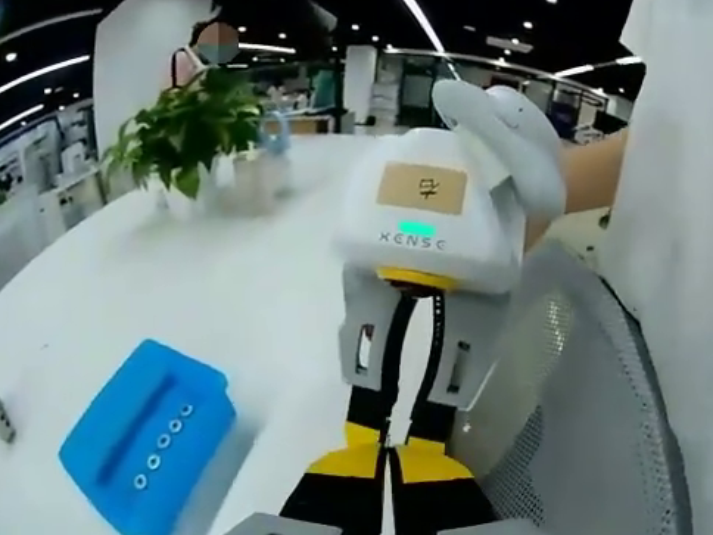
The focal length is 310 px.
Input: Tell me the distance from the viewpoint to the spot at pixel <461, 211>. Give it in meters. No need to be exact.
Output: 0.08 meters
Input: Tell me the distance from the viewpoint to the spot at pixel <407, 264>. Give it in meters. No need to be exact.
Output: 0.09 meters
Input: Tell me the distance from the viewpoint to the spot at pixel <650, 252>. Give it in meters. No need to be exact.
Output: 0.13 meters
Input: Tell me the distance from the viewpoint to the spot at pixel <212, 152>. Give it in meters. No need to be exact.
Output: 0.57 meters
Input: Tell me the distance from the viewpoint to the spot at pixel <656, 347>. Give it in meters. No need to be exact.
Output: 0.12 meters
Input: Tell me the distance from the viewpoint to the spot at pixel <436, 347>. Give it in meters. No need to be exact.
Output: 0.14 meters
